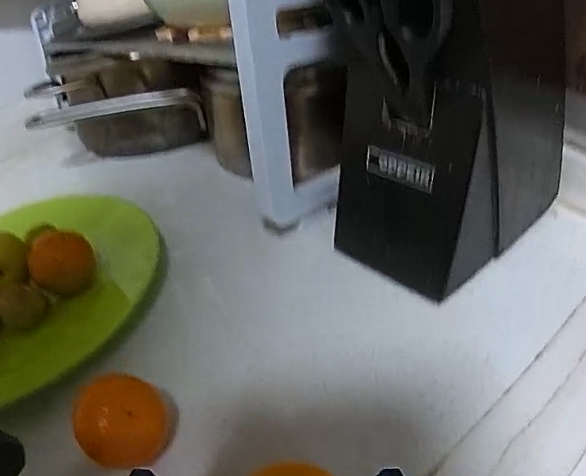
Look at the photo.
Answer this for the image: the spot at pixel (484, 50) closer to the camera than the spot at pixel (364, 376)? Answer: Yep.
If you measured from the camera, would the spot at pixel (78, 417) or the spot at pixel (491, 387) be closer? Use a full sentence. Answer: In the comparison between the spot at pixel (78, 417) and the spot at pixel (491, 387), the closer to the camera is the spot at pixel (78, 417).
How far is the spot at pixel (78, 417) away from the spot at pixel (491, 387)? Use a full sentence. Answer: The distance of the spot at pixel (78, 417) from the spot at pixel (491, 387) is about 18.7 cm.
Report the depth value at the spot at pixel (430, 259). Use a full sentence. Answer: Measured from the camera, the spot at pixel (430, 259) is 25.5 cm away.
So how far away from us is the spot at pixel (568, 312) in this picture? Use a full sentence. Answer: From where the picture was taken, the spot at pixel (568, 312) is about 25.4 cm away.
